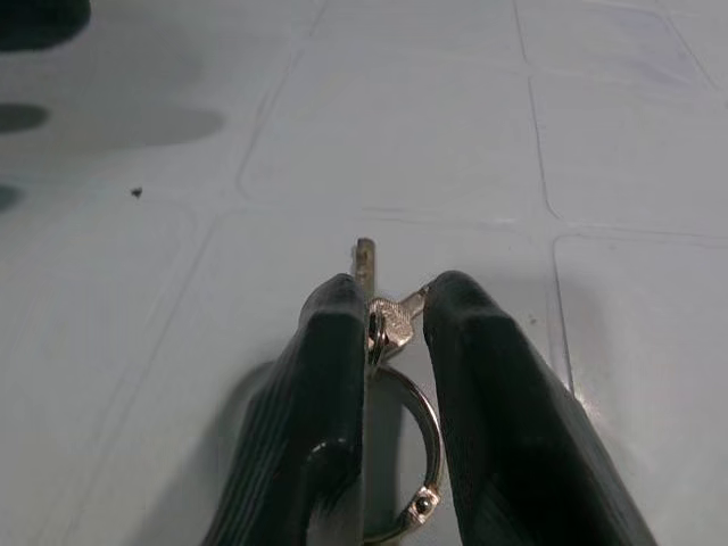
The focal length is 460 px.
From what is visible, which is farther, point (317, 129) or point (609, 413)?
point (317, 129)

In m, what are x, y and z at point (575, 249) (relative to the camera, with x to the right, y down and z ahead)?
(0.068, -0.005, 0.149)

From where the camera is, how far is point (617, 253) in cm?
14.9

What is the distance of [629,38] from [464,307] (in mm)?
240

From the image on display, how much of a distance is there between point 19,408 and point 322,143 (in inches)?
4.70

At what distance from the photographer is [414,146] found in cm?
17.3

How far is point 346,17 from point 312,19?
1.7 centimetres

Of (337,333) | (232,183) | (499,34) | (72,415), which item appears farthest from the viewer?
(499,34)

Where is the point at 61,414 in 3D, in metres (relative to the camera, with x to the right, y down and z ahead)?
(-0.069, 0.034, 0.105)

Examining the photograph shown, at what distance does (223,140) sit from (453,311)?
12.1 centimetres

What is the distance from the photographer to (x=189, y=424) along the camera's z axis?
0.106 m

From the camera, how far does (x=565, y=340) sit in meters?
0.127

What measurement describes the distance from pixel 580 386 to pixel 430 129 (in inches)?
4.28

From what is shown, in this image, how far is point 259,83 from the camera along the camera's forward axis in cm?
19.0

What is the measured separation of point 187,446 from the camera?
10.3cm

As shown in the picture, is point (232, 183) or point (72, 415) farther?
point (232, 183)

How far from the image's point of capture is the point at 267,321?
12.2 cm

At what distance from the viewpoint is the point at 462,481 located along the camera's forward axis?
71mm

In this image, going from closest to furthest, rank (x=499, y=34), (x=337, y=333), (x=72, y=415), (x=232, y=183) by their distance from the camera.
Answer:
1. (x=337, y=333)
2. (x=72, y=415)
3. (x=232, y=183)
4. (x=499, y=34)

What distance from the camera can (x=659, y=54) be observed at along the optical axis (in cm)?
23.6

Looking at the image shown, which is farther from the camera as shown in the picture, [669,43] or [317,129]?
[669,43]

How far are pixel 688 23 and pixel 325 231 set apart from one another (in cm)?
25.7

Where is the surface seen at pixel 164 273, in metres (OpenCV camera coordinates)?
(-0.056, 0.002, 0.130)
